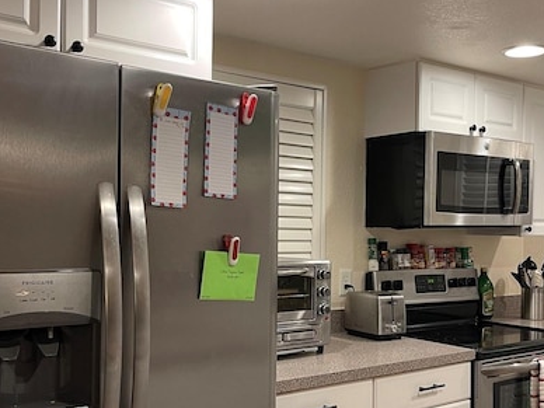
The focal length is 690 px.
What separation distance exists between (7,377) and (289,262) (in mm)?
1194

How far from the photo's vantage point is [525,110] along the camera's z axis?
3.52 m

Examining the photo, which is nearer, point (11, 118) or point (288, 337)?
point (11, 118)

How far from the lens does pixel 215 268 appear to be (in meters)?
1.79

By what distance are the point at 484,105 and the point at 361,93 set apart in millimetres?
607

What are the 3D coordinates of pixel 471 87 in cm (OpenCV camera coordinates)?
(96, -56, 327)

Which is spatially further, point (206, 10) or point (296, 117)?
point (296, 117)

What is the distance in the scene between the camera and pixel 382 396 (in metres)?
2.40

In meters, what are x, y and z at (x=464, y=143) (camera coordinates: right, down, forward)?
(0.89, -0.28, 3.14)

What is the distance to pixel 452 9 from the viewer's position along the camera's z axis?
2.42 meters

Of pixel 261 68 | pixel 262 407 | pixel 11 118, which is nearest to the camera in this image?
pixel 11 118

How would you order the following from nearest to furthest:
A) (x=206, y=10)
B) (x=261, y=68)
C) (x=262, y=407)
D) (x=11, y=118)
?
(x=11, y=118), (x=262, y=407), (x=206, y=10), (x=261, y=68)

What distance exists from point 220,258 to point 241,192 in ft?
0.62

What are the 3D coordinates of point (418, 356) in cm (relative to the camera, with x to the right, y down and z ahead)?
(55, 57, 252)

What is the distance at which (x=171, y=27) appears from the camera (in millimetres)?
2171

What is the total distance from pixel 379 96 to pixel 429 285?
3.20 feet

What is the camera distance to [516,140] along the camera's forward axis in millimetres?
3442

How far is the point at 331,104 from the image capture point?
127 inches

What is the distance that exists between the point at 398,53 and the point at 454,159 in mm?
537

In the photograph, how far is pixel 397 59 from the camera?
3123 mm

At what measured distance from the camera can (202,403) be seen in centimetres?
176

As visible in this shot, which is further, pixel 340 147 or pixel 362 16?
pixel 340 147

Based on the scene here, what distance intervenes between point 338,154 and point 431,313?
935mm
